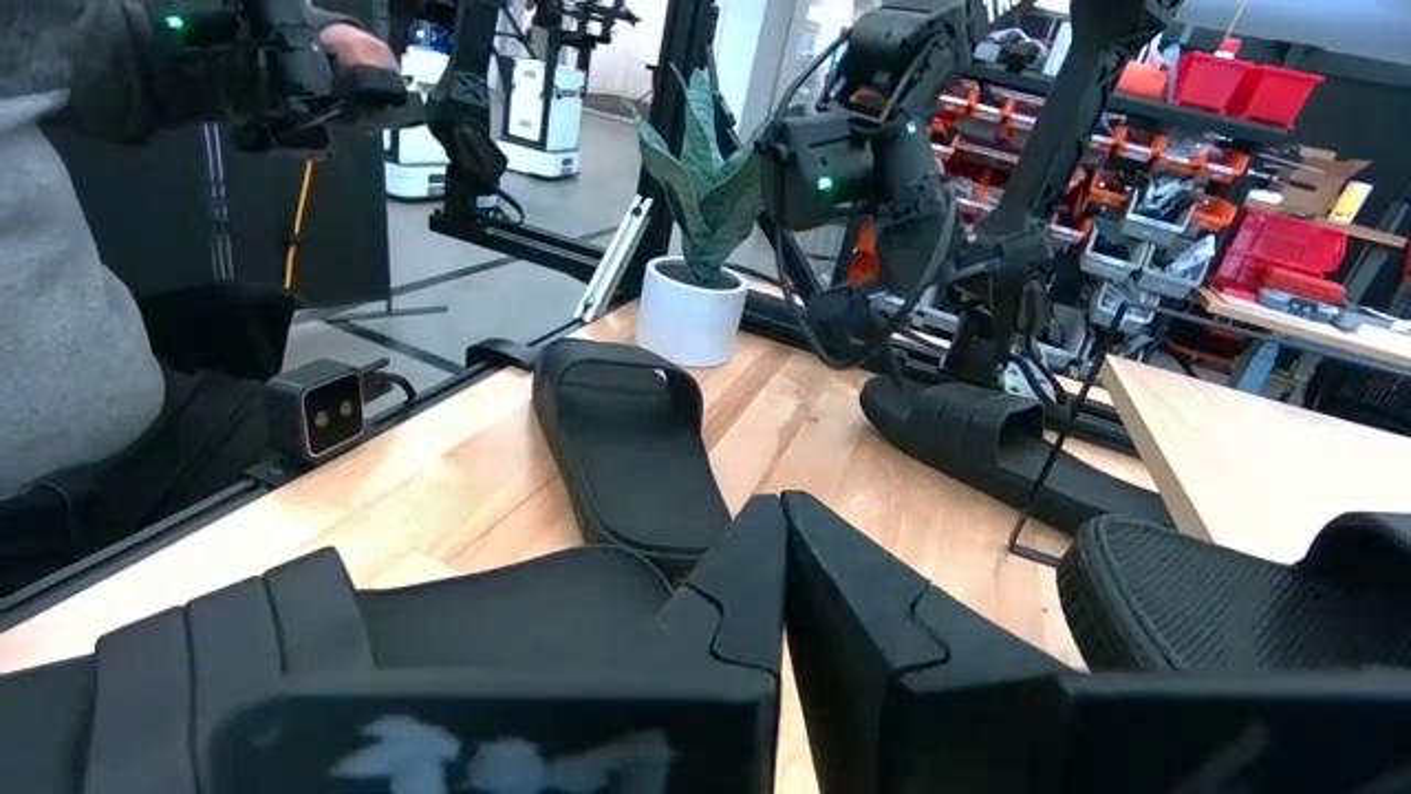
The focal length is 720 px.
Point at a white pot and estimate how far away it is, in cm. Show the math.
Pixel: (688, 316)
Edge pixels: (639, 303), (739, 323)
Size in the image = sqrt((739 - 639)**2 + (323 - 303)**2) = 102 px
Actual size ~ 9.1 cm
Depth = focal length * actual size / size in the image = 720 * 9.1 / 102 = 64.2 cm
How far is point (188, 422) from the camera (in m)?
0.526
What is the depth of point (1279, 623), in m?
0.158
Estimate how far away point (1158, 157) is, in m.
1.799
